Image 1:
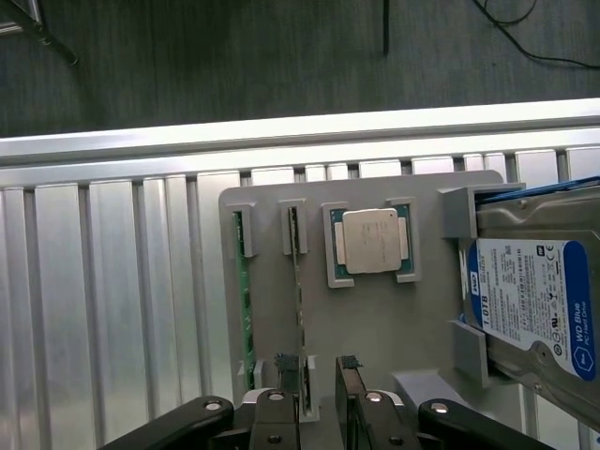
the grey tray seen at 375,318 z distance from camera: 10.4 in
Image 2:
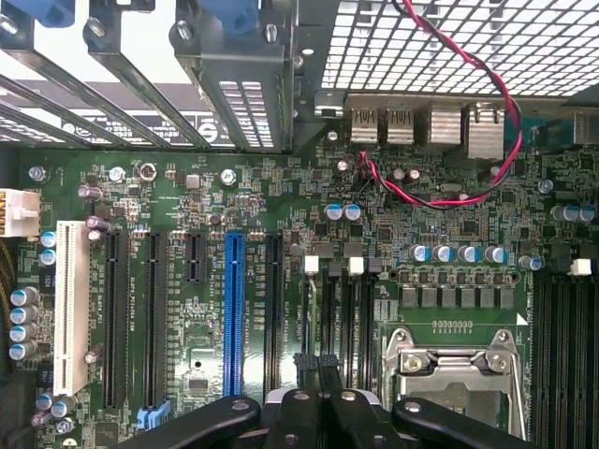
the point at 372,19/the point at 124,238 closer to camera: the point at 372,19
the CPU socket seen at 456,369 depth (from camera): 7.5 in
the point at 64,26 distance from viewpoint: 3.4 in
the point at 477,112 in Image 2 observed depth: 6.7 in
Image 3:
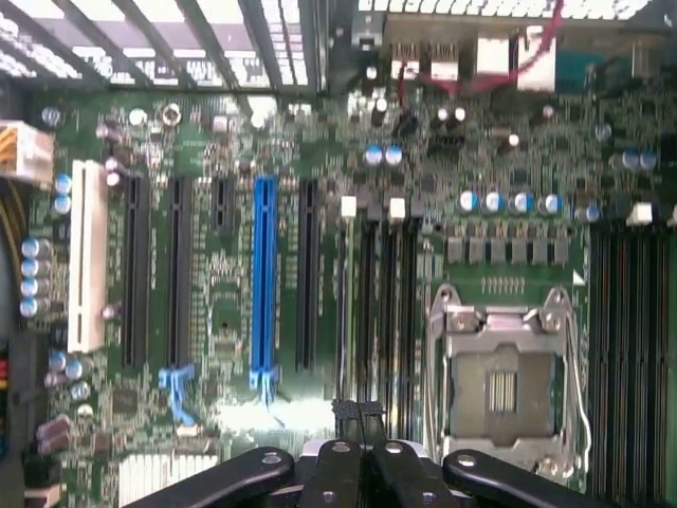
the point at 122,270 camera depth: 7.9 in
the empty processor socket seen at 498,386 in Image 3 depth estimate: 8.0 in
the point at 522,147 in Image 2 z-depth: 7.9 in
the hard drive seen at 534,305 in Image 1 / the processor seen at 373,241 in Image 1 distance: 4.0 in
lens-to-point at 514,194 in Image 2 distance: 7.9 in
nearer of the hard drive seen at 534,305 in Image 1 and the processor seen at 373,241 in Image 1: the hard drive
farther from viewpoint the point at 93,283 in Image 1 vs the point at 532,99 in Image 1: the point at 532,99 in Image 1
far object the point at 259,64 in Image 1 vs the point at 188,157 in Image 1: the point at 259,64 in Image 1
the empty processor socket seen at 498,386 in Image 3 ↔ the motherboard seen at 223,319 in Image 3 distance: 5.5 in
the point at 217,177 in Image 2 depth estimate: 7.7 in
